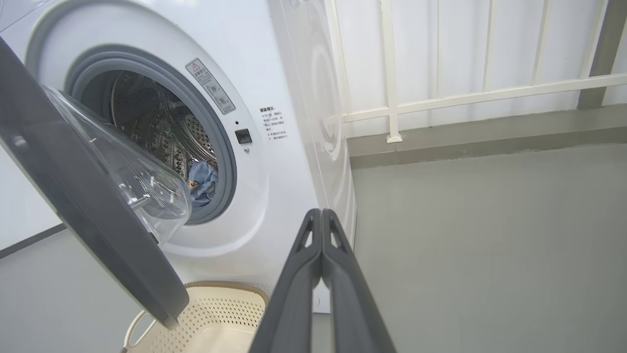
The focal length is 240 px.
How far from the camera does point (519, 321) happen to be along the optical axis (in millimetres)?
426

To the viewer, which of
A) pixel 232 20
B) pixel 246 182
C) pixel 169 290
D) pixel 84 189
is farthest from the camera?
pixel 246 182

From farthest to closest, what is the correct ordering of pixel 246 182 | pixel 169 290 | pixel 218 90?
pixel 246 182 → pixel 218 90 → pixel 169 290

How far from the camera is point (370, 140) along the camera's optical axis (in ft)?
3.72

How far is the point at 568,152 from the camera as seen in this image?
0.83 metres

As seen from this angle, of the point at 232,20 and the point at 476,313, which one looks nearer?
the point at 232,20

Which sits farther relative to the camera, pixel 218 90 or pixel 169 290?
pixel 218 90

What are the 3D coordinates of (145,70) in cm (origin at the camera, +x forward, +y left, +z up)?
(34.1, 24.4, 15.3)

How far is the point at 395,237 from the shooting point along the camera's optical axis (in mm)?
698

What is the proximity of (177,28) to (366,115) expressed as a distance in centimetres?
85.6

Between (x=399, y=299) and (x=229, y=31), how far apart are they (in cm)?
59.2

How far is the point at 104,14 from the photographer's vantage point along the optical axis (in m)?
0.29

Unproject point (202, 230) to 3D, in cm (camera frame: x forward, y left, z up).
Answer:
(48.9, 22.7, -11.4)

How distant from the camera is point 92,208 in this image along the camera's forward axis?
0.18 meters

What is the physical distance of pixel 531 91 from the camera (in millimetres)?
908

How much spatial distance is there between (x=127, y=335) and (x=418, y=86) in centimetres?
119.4

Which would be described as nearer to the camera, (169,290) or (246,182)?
(169,290)

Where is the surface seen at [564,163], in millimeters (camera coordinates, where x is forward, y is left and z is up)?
(787, -871, 42)

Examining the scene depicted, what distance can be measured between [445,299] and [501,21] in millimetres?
972

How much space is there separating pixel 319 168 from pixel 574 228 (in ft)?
2.23

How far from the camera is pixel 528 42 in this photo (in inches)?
33.12

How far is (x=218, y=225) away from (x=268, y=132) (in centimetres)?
24.5

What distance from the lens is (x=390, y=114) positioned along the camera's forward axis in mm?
1033
